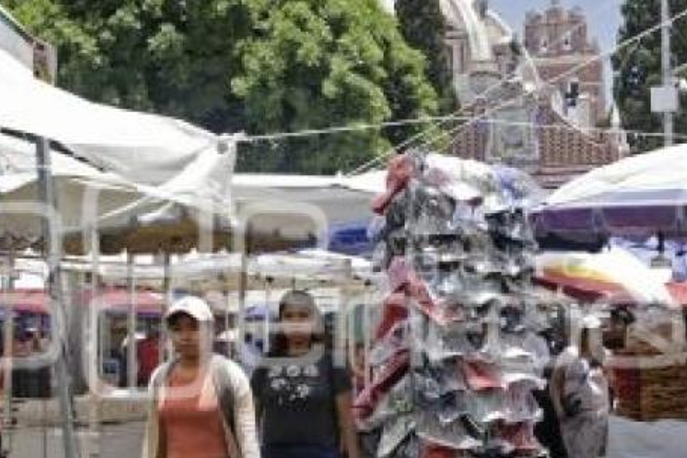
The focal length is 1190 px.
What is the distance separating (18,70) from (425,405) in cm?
252

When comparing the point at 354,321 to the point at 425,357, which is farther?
the point at 354,321

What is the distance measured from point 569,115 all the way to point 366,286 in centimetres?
4362

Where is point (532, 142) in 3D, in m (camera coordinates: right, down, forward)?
(5.42, -2.47, 34.10)

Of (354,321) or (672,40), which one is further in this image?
(672,40)

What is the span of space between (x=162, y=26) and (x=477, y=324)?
72.9 feet

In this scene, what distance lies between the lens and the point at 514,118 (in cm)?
3759

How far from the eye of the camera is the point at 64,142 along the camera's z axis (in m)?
5.14

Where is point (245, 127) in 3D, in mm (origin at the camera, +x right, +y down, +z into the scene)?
(-2141, -2209, 26319)

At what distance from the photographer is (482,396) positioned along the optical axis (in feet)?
13.9

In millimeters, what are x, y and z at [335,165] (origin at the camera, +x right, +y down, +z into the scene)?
(-162, -1406, 26606)

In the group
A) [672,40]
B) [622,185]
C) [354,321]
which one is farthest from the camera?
[672,40]

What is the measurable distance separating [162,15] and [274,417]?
20.7 metres

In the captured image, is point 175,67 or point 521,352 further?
point 175,67

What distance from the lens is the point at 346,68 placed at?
26614 millimetres

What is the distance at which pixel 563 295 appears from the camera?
524 inches

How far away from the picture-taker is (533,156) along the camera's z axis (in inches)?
1327

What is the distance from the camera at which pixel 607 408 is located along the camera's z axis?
33.7 feet

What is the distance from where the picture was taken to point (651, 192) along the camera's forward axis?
25.1 feet

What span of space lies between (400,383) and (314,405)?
189 centimetres

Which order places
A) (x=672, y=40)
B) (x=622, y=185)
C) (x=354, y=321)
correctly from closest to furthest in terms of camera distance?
(x=622, y=185)
(x=354, y=321)
(x=672, y=40)

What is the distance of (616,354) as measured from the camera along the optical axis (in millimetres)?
8092

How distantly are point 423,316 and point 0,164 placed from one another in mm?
4358
